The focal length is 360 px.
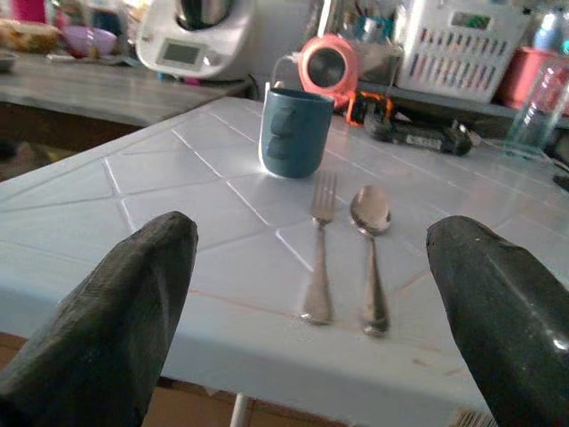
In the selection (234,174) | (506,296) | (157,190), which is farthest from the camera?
(234,174)

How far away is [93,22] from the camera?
115.7cm

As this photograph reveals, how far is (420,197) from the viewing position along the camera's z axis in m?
0.423

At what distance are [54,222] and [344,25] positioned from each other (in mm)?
786

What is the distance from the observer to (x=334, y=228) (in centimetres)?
31.4

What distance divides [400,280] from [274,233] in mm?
102

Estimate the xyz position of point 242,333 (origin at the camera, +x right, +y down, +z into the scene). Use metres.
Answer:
(-0.022, 0.065, 0.189)

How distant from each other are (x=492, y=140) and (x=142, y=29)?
0.906m

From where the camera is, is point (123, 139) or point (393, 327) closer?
point (393, 327)

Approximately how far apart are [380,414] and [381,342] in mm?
35

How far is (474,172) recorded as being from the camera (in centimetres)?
57.1

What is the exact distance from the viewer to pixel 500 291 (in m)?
0.069

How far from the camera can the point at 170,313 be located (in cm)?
8.2

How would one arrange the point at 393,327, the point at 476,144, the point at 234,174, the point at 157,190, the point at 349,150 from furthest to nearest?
the point at 476,144
the point at 349,150
the point at 234,174
the point at 157,190
the point at 393,327

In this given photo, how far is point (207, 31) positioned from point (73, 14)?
54.2cm

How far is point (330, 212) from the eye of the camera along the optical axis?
0.343 metres

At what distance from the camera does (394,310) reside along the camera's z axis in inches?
8.89

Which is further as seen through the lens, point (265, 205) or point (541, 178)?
point (541, 178)

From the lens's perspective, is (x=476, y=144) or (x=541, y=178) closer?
(x=541, y=178)

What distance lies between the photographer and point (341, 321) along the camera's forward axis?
8.26 inches

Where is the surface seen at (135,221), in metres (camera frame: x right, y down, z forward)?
(-0.112, 0.009, 0.271)

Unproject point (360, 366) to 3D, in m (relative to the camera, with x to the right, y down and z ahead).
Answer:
(0.039, 0.080, 0.183)

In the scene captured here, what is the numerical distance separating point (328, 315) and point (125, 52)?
1.196 metres
